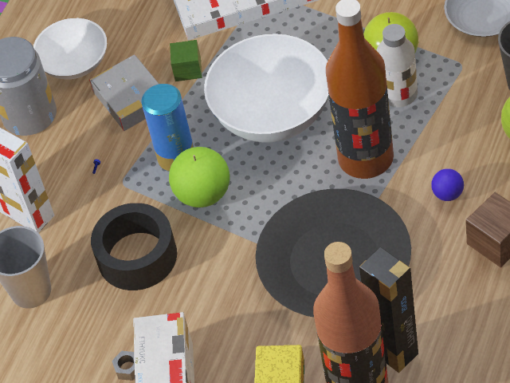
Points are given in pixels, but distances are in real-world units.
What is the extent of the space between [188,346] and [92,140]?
0.405m

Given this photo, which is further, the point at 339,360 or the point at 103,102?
the point at 103,102

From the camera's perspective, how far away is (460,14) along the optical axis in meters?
2.503

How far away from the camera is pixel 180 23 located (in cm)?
256.6

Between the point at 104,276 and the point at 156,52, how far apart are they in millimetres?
393

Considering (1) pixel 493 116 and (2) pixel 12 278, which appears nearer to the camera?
(2) pixel 12 278

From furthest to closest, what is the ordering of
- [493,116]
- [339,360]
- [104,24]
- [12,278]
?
1. [104,24]
2. [493,116]
3. [12,278]
4. [339,360]

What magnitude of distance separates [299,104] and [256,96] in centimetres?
6.3

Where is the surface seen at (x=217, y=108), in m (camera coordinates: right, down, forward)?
(-0.051, -0.113, 2.416)

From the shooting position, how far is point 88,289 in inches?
91.00

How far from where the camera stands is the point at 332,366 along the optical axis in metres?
2.072

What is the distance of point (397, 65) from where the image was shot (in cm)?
235.4

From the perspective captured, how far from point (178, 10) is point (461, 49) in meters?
0.421

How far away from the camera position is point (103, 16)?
259.3 centimetres

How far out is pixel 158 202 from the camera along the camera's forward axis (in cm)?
238.1

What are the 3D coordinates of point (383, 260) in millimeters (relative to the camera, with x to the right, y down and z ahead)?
(150, 80, 2047)

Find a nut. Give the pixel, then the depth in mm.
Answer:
[121,361], 2230 mm

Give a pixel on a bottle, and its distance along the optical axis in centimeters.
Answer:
(398, 65), 235.4 centimeters

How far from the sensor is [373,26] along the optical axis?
7.970 feet
